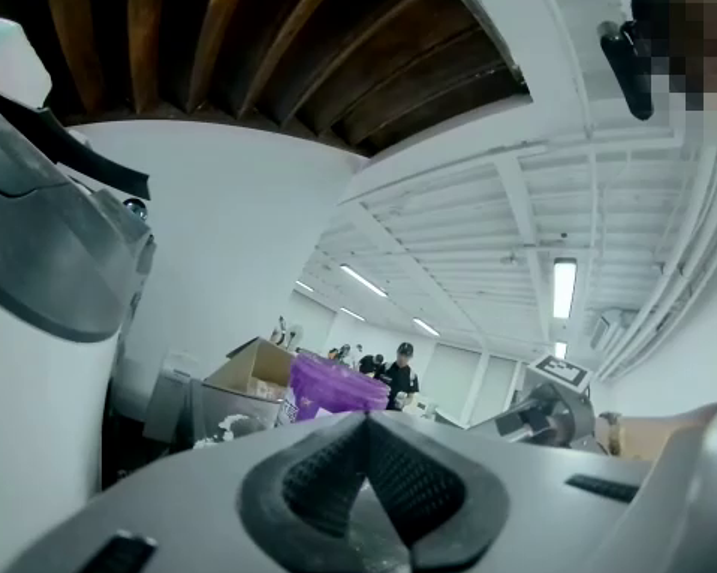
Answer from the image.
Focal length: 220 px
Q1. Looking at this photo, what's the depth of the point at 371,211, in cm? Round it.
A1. Somewhere near 269 cm.

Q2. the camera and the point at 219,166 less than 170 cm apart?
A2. yes

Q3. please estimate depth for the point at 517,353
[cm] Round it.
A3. The point at 517,353 sits about 443 cm away.

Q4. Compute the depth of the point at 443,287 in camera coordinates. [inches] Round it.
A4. 145 in from the camera.

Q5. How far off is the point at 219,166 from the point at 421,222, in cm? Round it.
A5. 203 cm or so.

